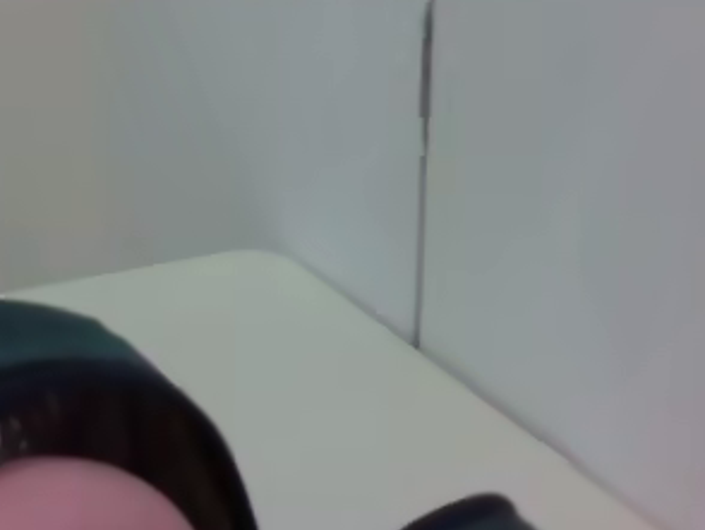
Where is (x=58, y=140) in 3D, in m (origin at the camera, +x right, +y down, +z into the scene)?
(-0.220, -0.094, 1.076)

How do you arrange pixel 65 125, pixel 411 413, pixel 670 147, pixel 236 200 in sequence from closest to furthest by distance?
pixel 670 147, pixel 411 413, pixel 236 200, pixel 65 125

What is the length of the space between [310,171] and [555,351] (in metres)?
0.195

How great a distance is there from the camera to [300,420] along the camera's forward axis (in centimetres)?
60.9

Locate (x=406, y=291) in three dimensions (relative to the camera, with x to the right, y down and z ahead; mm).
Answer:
(25, 12, 666)

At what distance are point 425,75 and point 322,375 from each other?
14.0 cm

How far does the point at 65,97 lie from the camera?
3.422ft

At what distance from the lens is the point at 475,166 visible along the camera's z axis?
0.594 meters

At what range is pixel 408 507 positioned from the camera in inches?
21.54

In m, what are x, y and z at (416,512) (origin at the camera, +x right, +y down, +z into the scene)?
(0.024, 0.092, 0.543)

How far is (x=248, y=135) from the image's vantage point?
2.552ft

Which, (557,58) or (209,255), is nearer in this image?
(557,58)

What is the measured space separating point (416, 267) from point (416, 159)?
52 mm

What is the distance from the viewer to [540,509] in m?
0.547

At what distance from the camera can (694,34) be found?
472 millimetres

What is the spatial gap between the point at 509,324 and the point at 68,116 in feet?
1.773

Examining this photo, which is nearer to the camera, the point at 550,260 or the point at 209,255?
the point at 550,260

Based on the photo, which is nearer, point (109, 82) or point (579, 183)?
point (579, 183)

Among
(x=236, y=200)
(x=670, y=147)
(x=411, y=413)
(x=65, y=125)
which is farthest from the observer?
(x=65, y=125)

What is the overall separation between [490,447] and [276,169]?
229mm

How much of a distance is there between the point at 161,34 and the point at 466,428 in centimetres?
36.2

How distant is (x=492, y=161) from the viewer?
0.583 metres

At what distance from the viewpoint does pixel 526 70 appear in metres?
0.551
